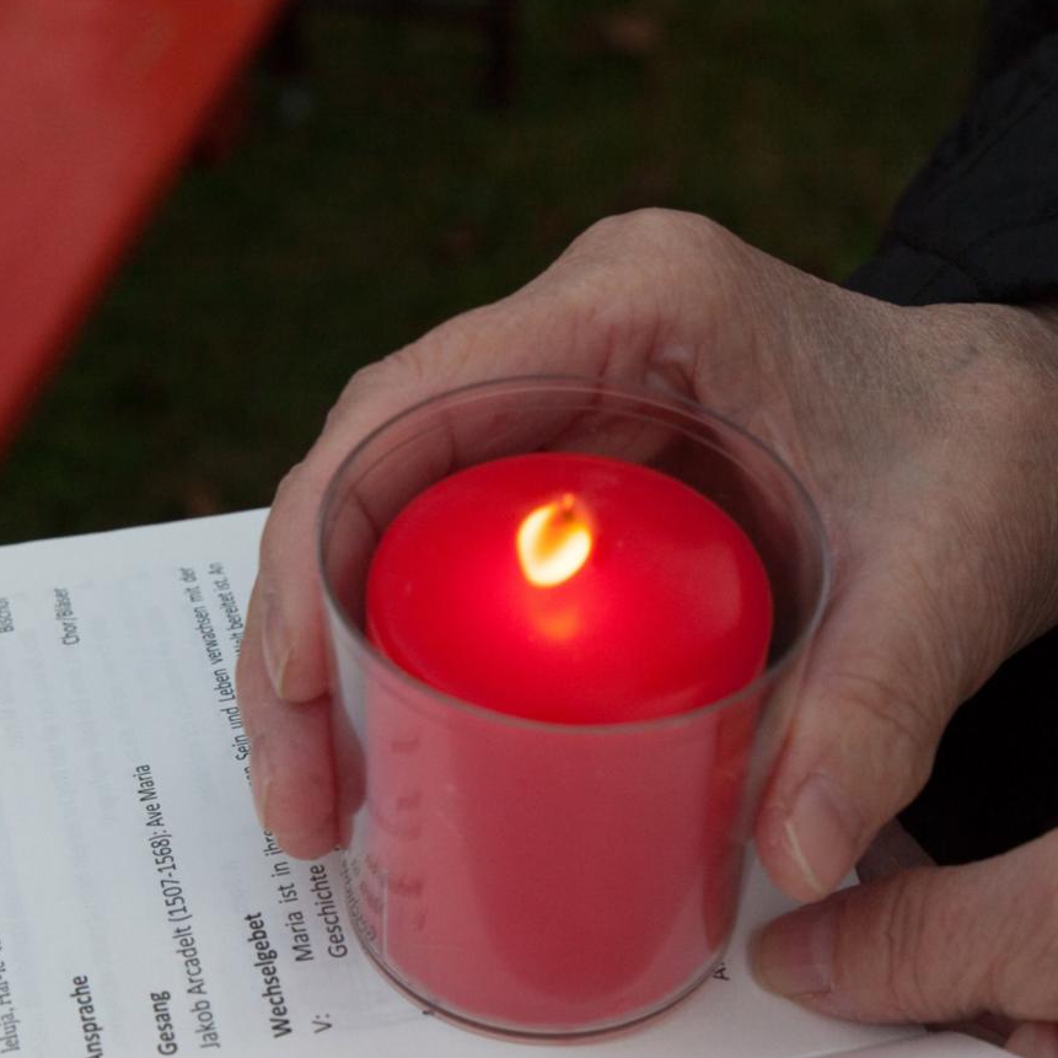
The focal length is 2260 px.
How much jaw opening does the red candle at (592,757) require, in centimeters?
roughly 5.0 cm

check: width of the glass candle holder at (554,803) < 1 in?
nope

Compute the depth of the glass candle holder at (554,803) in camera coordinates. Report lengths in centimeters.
roughly 28.9 cm

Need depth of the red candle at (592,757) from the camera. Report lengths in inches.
roughly 11.1 in

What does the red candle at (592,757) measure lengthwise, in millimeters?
roughly 76 mm

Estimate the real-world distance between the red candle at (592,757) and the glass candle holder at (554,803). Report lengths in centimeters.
roughly 1.0 cm

